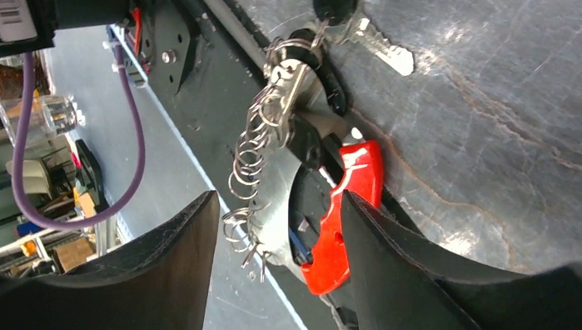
### Is the silvery blade at 382,44 more than 80 millimetres from where the picture was taken?
yes

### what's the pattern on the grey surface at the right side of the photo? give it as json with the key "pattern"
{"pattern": "marble-like veins"}

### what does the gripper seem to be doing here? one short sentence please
it seems to be reaching down to pick up something from the cluttered surface.

### Which has the larger depth value, point 180,87 or point 389,82?
point 180,87

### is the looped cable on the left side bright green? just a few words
no, it's purple

### Point 223,274 is how far from the camera? (Unit: millimetres) Just the number.
351

